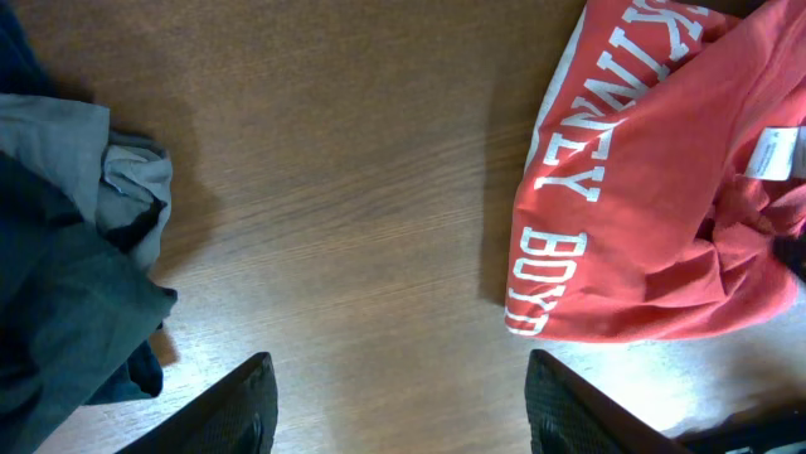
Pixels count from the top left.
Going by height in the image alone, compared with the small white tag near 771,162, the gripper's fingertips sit lower.
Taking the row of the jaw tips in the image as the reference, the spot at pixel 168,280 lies above it.
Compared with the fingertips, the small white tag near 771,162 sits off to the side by 23.3 centimetres to the right.
